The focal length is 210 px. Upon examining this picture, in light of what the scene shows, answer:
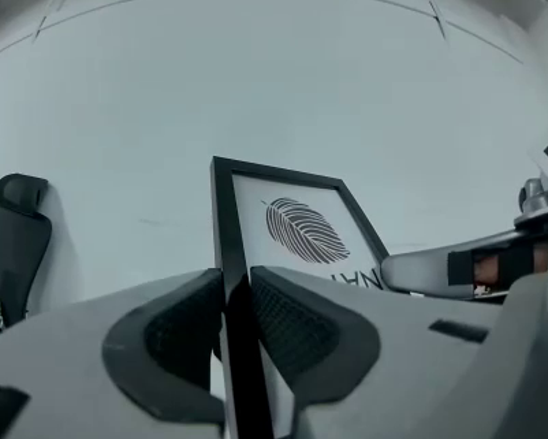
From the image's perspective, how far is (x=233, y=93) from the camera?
62.7 cm

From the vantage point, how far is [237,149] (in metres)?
0.65

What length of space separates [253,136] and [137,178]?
0.45 meters

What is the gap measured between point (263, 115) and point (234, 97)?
125 millimetres

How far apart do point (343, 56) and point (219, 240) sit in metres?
0.87

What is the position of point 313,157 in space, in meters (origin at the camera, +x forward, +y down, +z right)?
(0.670, -0.199, 0.136)

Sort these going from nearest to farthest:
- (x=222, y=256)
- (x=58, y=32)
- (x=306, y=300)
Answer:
1. (x=306, y=300)
2. (x=222, y=256)
3. (x=58, y=32)

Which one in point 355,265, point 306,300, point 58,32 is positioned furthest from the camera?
point 58,32

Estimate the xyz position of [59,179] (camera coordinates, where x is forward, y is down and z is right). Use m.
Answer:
(0.598, -0.117, -0.924)

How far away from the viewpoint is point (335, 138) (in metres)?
0.67

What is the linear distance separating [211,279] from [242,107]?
678mm

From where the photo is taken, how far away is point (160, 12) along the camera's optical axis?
0.55m

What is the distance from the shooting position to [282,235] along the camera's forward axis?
0.16 m

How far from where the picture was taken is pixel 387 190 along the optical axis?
70.0 cm

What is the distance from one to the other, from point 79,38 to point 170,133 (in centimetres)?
91.4

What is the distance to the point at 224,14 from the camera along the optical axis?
583 mm

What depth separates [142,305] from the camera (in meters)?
0.07

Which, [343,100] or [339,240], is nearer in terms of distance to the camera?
[339,240]

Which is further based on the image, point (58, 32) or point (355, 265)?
point (58, 32)

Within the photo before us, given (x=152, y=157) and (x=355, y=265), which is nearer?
(x=355, y=265)

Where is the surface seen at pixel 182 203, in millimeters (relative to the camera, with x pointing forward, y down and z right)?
(651, -47, -306)

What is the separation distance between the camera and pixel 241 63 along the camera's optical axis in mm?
616

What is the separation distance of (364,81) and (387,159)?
0.31 meters
